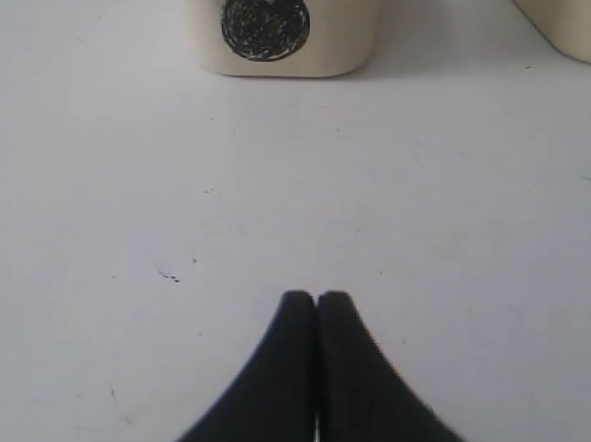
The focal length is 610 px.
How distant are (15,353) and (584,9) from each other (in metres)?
0.457

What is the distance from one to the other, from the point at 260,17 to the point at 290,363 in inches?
15.64

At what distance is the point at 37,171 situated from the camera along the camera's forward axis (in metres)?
0.406

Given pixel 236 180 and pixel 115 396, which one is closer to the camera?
pixel 115 396

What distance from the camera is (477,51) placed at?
52.0cm

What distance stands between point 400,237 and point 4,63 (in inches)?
14.98

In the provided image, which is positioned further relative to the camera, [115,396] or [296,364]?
[115,396]

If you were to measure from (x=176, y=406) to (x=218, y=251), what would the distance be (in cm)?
9.4

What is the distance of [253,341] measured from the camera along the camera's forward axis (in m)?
0.300

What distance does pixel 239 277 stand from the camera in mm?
331

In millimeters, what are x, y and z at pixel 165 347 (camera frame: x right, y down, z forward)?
(-62, 60, 299)

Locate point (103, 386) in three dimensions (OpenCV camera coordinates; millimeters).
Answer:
(-86, 74, 285)

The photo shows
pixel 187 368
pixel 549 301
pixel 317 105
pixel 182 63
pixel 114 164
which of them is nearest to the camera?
pixel 187 368

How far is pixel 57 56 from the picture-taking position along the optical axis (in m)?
0.529

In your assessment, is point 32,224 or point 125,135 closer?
point 32,224

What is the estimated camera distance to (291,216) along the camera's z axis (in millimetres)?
368

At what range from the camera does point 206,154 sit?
1.368ft

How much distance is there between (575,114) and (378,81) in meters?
0.150

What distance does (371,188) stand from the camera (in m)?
0.385

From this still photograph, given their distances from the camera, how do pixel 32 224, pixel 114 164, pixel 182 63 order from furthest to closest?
pixel 182 63
pixel 114 164
pixel 32 224

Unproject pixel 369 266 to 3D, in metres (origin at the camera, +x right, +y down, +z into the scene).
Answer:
(0.041, 0.025, 0.335)

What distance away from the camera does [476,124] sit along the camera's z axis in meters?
0.437

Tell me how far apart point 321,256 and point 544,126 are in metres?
0.208
